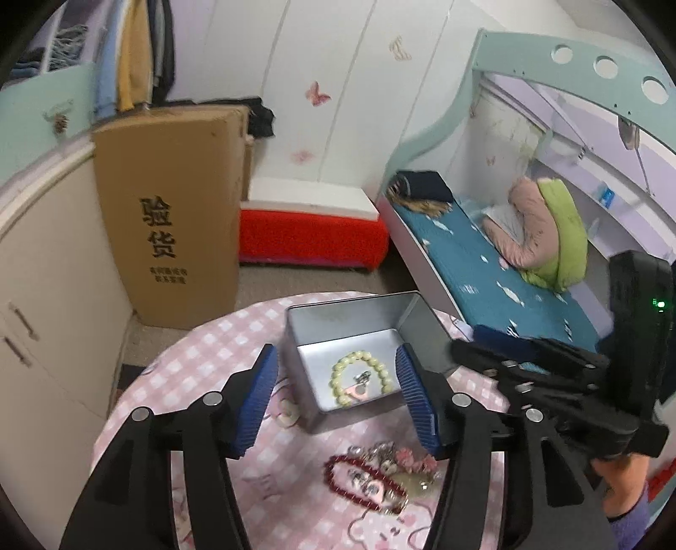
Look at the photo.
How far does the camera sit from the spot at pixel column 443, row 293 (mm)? around 958 millimeters
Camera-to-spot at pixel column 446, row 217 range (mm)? around 1403 millimeters
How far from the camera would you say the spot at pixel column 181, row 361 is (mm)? around 215 millimeters
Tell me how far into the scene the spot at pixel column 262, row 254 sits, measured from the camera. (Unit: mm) around 1250 millimeters
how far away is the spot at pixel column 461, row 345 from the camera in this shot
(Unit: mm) around 161 millimeters
